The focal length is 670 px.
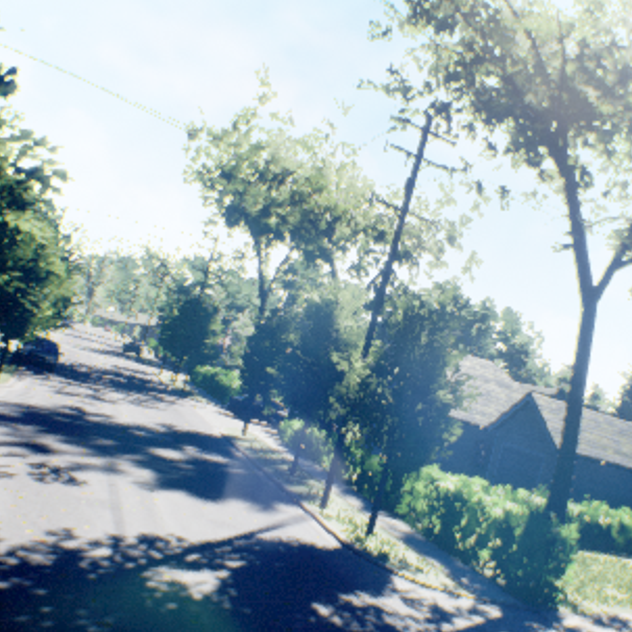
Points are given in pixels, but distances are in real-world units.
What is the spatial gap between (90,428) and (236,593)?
13.8 meters

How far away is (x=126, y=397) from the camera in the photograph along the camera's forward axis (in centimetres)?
3573

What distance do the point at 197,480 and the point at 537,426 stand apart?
1826 centimetres

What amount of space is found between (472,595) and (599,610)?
12.7 ft

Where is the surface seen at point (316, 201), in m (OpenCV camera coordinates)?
(0.17, -5.53, 33.05)

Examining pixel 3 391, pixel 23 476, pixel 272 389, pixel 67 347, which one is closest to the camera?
pixel 23 476

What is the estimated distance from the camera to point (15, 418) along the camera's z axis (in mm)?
21576

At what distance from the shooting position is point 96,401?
31.0 metres

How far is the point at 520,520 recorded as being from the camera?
14991 mm

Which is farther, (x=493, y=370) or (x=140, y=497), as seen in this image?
(x=493, y=370)

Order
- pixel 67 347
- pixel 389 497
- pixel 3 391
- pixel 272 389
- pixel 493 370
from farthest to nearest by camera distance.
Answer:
pixel 67 347 → pixel 493 370 → pixel 272 389 → pixel 3 391 → pixel 389 497

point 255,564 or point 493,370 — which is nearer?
point 255,564

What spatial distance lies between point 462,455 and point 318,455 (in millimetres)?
13129

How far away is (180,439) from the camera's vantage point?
26.2m

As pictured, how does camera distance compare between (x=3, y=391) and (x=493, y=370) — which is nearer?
(x=3, y=391)

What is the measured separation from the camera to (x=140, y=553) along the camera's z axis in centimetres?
1173

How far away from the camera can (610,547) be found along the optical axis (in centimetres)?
2614

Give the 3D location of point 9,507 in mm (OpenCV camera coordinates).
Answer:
(-5474, 3514, 12587)

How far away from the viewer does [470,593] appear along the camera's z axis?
45.8ft

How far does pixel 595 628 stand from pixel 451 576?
3258 millimetres

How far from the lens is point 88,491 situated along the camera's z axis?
15053 mm

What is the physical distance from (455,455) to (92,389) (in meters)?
20.3

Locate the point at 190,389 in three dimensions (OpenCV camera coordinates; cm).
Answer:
(-941, 580, 5278)
